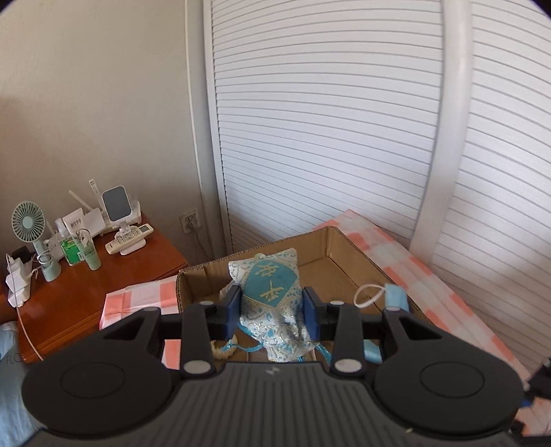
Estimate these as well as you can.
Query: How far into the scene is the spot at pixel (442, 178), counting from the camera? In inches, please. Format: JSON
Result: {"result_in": 14.5}
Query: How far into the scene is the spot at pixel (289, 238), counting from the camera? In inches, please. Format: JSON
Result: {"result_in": 15.3}
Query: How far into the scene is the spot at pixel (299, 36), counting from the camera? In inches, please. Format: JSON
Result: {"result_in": 18.4}
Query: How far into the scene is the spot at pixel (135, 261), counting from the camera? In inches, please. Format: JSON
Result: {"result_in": 21.4}
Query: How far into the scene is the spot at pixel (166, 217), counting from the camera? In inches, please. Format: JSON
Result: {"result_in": 36.6}
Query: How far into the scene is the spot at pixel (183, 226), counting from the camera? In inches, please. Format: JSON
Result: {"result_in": 39.4}
